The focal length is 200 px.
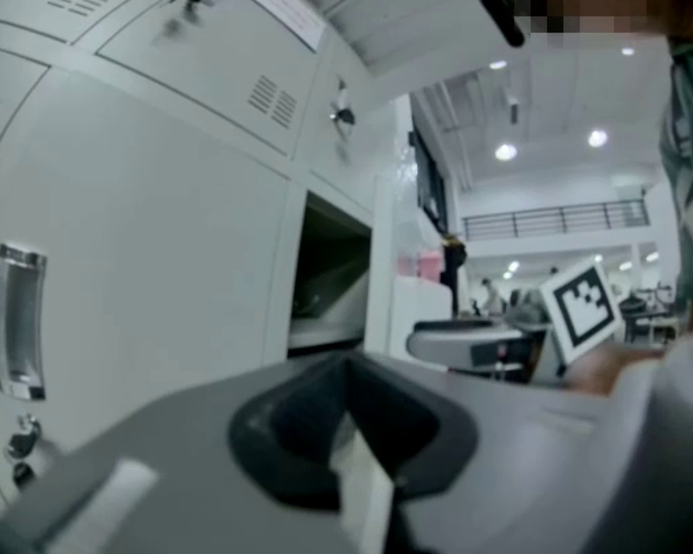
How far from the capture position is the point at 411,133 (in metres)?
2.024

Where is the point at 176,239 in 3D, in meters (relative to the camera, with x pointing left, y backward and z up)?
(0.144, -0.142, 0.028)

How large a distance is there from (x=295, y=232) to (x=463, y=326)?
22.4 centimetres

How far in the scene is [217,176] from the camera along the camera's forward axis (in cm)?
16.5

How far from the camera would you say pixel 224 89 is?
15.1 cm

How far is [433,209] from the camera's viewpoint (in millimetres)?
3363

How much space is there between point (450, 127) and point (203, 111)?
521.6 cm

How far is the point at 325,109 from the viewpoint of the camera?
0.932 ft

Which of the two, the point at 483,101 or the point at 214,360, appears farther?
the point at 483,101

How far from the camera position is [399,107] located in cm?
184.8

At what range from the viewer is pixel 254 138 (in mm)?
192

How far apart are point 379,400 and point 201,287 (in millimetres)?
169

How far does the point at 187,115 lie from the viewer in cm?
13.0

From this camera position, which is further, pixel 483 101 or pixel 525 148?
pixel 525 148

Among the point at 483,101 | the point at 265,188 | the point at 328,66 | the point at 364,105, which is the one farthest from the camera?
the point at 483,101

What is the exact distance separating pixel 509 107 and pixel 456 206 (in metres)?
2.677

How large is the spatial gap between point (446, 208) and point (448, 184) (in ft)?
2.234

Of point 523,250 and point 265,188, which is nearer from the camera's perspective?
point 265,188

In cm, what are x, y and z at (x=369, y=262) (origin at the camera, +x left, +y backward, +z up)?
(-5.8, -52.5, 3.6)

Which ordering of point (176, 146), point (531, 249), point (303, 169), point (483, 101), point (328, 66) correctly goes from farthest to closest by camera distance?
point (531, 249) > point (483, 101) > point (328, 66) > point (303, 169) > point (176, 146)

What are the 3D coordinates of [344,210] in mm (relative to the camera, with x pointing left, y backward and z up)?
(3, -329, 110)

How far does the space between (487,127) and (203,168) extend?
5.719 m

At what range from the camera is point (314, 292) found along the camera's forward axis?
62.1 cm
